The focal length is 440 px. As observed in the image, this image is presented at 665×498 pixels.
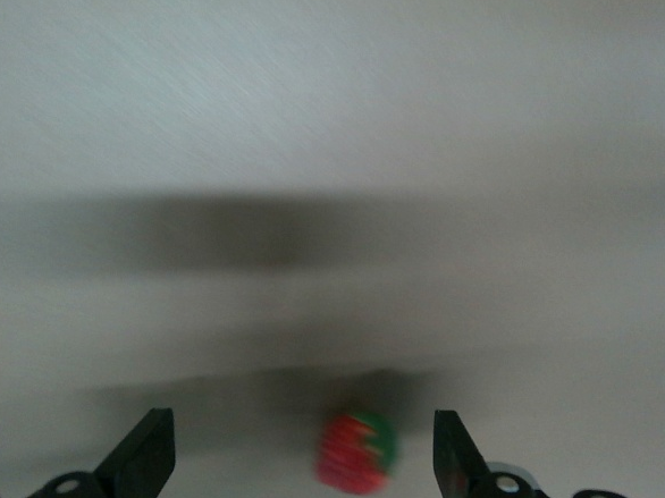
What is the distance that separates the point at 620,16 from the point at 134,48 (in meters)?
0.19

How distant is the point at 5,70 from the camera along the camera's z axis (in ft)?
0.46

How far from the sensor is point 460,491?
0.12 meters

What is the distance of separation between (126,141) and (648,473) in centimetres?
30.9

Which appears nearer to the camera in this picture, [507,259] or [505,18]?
[505,18]

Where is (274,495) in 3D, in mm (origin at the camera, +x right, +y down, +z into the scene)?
(-26, 110, 194)

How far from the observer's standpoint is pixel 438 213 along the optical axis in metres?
0.18

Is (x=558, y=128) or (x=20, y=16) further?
(x=558, y=128)

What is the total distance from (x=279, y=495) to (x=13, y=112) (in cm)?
18.3

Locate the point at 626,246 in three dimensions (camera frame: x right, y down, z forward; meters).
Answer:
(0.139, -0.001, 0.206)

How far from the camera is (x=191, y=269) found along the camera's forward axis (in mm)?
167

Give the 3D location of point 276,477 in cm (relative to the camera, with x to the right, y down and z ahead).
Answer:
(-2.5, 10.1, 19.2)

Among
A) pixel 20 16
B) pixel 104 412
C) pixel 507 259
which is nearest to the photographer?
pixel 20 16

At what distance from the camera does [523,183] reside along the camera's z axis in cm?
18.8

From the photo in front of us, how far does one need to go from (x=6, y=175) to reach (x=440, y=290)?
16.9 centimetres

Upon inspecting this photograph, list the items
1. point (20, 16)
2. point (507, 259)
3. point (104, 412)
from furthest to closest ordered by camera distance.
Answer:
point (507, 259)
point (104, 412)
point (20, 16)

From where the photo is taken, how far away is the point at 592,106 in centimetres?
18.7

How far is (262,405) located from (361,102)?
129 mm

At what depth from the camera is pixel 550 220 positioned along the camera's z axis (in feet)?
0.64

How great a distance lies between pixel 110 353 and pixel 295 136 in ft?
0.35

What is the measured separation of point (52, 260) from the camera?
0.511 ft

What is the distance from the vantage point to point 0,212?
0.490 ft
